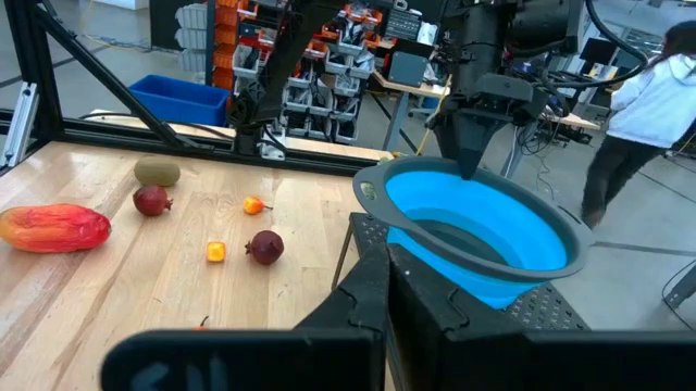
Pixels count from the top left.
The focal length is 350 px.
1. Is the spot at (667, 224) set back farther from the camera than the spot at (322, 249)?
Yes
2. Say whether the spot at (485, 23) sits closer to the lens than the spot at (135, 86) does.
Yes
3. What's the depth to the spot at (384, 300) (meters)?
0.069 metres
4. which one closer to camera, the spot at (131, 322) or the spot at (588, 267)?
The spot at (131, 322)
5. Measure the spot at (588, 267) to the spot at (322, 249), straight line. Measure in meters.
2.602 metres
